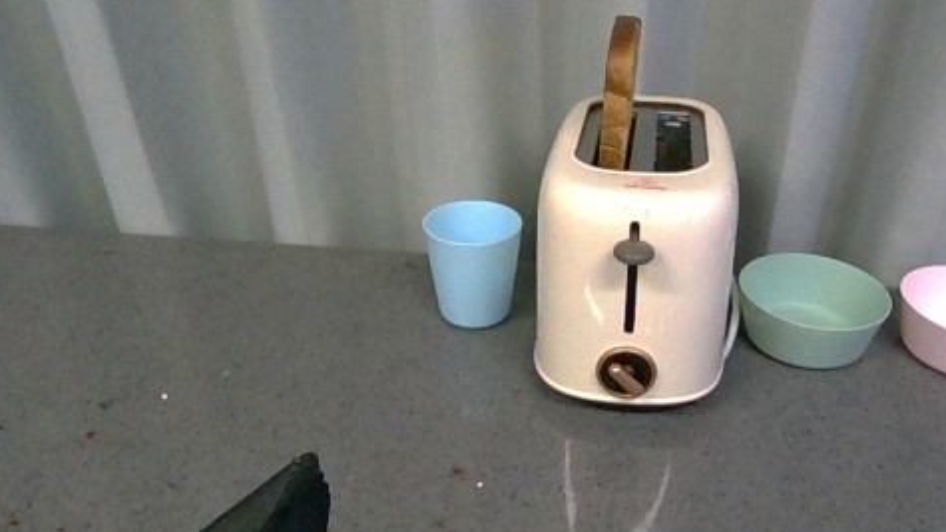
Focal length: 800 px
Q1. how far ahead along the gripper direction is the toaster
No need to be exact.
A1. About 0.35 m.

